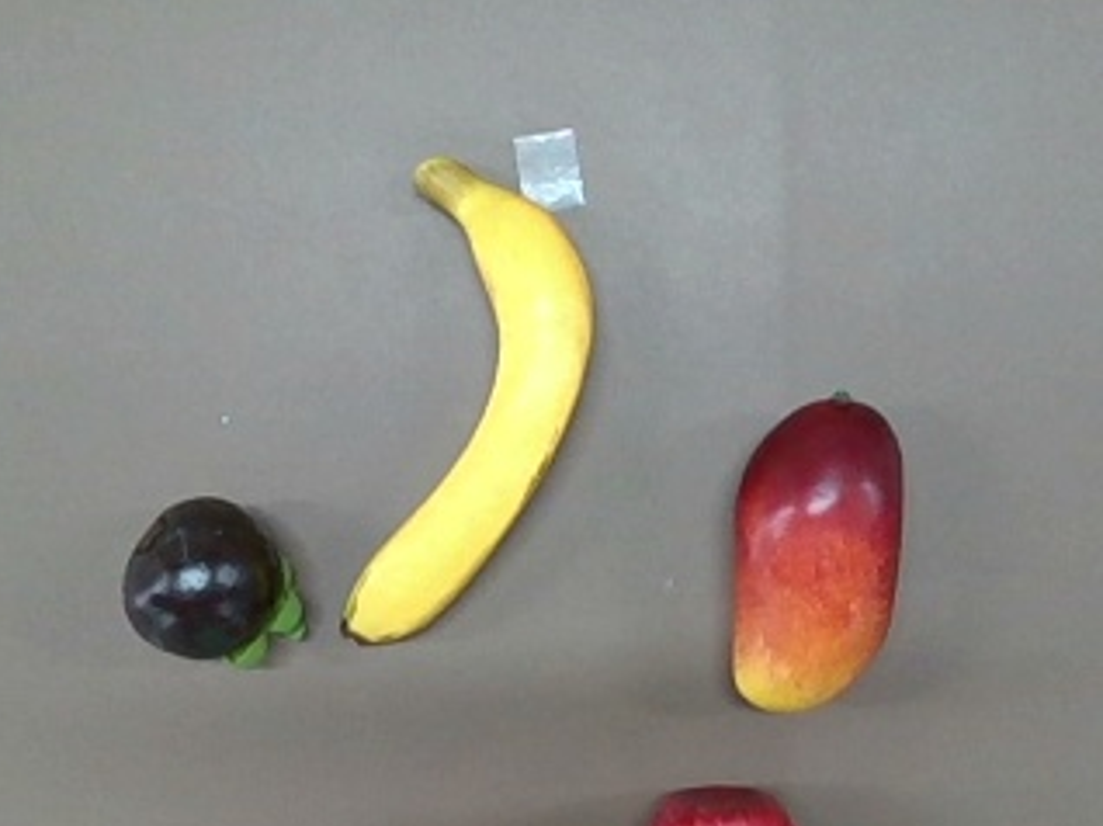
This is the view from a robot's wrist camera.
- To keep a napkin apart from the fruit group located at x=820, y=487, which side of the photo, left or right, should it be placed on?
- Left
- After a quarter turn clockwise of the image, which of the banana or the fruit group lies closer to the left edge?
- The fruit group
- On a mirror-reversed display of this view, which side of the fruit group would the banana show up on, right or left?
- Right
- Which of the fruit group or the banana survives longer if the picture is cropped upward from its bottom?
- The banana
